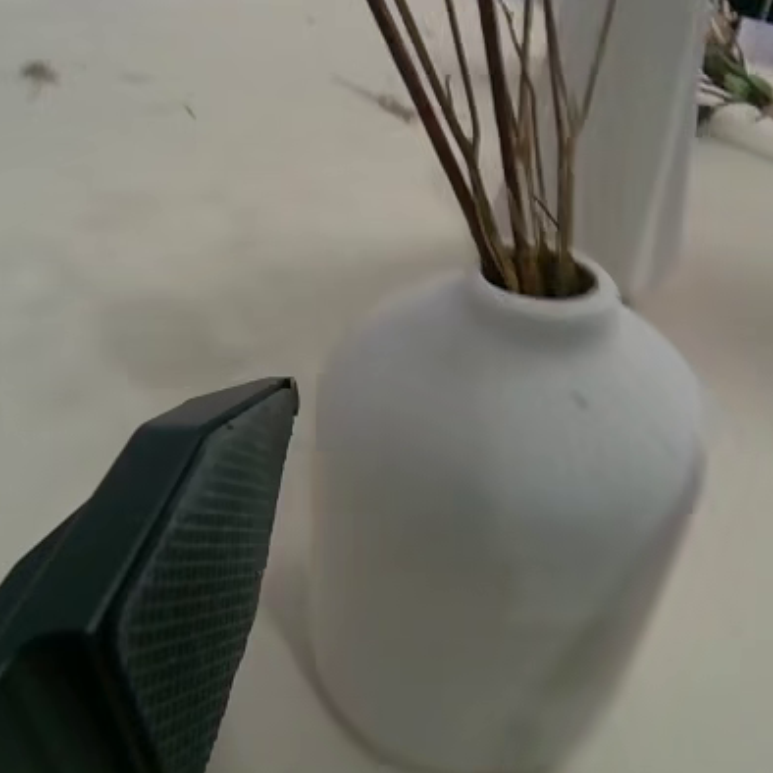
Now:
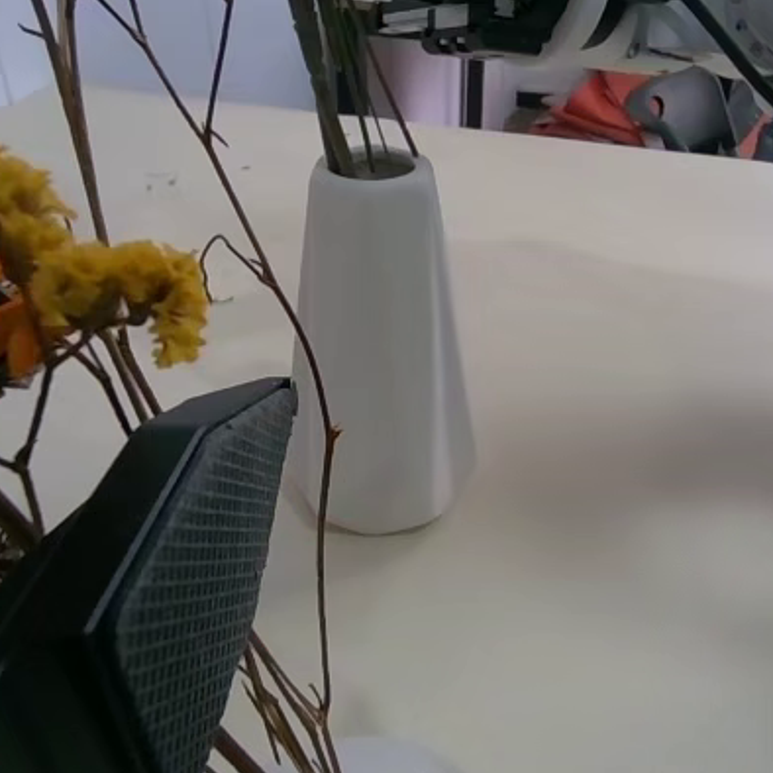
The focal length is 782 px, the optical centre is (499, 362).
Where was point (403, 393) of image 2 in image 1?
[630, 168]
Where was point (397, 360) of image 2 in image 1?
[635, 129]
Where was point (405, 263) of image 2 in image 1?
[672, 27]
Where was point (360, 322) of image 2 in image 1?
[609, 83]
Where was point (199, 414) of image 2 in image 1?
on the gripper
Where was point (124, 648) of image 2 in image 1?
on the gripper
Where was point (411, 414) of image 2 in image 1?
[631, 194]
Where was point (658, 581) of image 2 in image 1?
out of view
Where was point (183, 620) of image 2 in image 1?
on the gripper
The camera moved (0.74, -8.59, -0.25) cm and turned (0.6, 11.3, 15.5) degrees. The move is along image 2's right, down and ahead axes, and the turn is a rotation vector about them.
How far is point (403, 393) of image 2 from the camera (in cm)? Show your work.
In image 1: (630, 168)
Lens distortion: small
With the camera's turn undone = (630, 168) rotated by (-0.6, -11.3, -15.5) degrees = (421, 171)
Parallax in y = 171 - 393 = -222 px
Pixels from centre = 171 - 362 = -191 px
Depth = (focal length * move down - pixels from centre * move ahead) / parallax = (782 * (-8.59) - (-191) * (-0.25)) / (-222) = (-6717.38 - 47.75) / (-222) = -6765.13 / (-222) = 30.5 cm
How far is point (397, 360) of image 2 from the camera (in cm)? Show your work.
In image 1: (635, 129)
Lens distortion: small
With the camera's turn undone = (635, 129) rotated by (-0.6, -11.3, -15.5) degrees = (416, 132)
Parallax in y = 132 - 360 = -228 px
Pixels from centre = 132 - 362 = -230 px
Depth = (focal length * move down - pixels from centre * move ahead) / parallax = (782 * (-8.59) - (-230) * (-0.25)) / (-228) = (-6717.38 - 57.5) / (-228) = -6774.88 / (-228) = 29.7 cm
